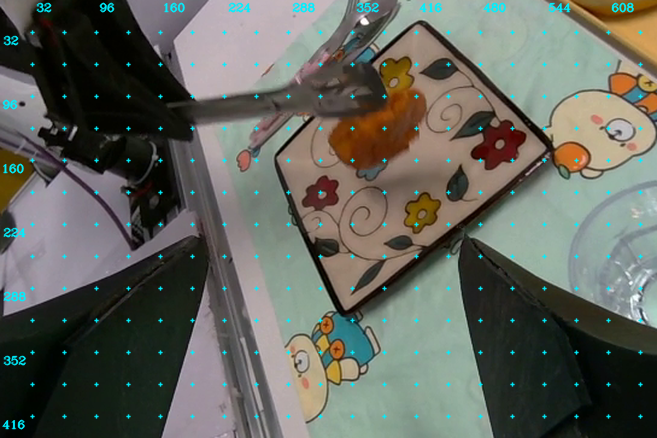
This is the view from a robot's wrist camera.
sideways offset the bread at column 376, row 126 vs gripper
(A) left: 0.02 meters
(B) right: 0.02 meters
B
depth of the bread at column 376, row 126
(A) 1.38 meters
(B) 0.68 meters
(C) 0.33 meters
C
